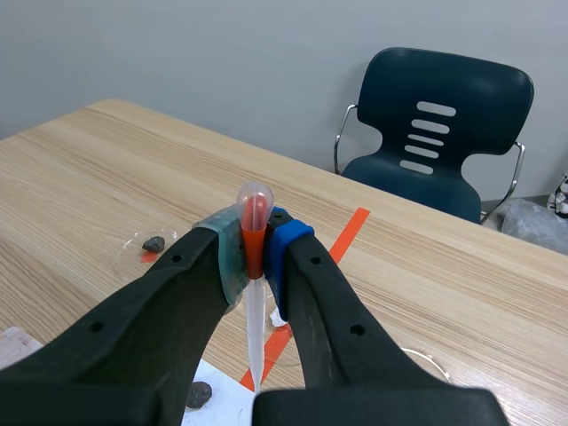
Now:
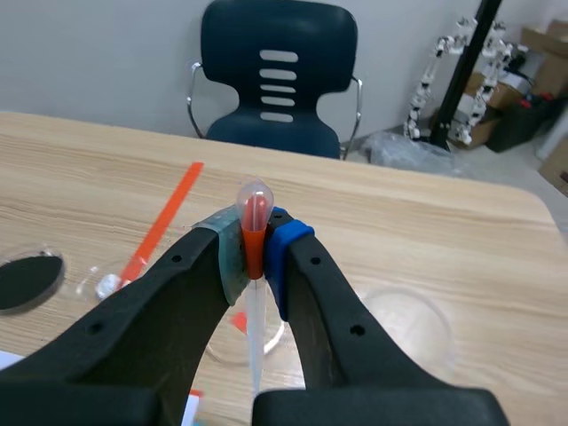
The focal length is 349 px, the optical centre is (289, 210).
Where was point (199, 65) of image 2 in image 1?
[354, 106]
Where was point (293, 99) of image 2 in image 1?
[438, 152]
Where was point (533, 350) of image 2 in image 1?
out of view
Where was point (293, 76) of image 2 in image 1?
[445, 130]
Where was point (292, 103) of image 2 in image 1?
[436, 156]
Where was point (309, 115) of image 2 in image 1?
[451, 171]
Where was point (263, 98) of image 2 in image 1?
[407, 147]
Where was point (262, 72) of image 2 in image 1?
[414, 122]
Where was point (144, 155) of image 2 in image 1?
[312, 191]
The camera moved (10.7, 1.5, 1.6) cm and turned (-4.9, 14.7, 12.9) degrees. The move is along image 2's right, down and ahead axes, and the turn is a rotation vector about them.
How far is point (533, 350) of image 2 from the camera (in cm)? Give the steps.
In image 1: out of view, so can't triangulate
Depth by eye ≈ 35.5 cm
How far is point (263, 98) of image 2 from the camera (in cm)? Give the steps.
In image 1: (407, 147)
Lens distortion: small
Corrected for the turn = (407, 147) rotated by (4.9, -14.7, -12.9) degrees = (296, 105)
Shift in x = 296 - 263 = 33 px
Pixels from centre = 296 - 289 = 7 px
Depth = (focal length × move right - pixels from centre × move ahead) / shift = (349 × 10.7 - 7 × 1.6) / 33 = (3734.3 - 11.2) / 33 = 3723.1 / 33 = 112.8 cm
